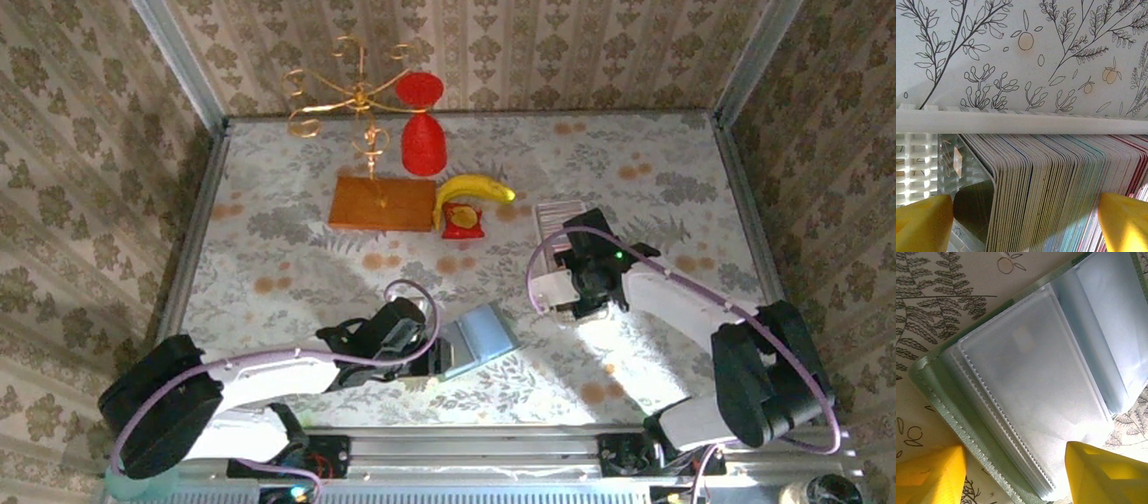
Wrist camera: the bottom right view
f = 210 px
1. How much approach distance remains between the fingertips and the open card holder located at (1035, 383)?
1.8 centimeters
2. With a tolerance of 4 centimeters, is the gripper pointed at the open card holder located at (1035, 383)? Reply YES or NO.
YES
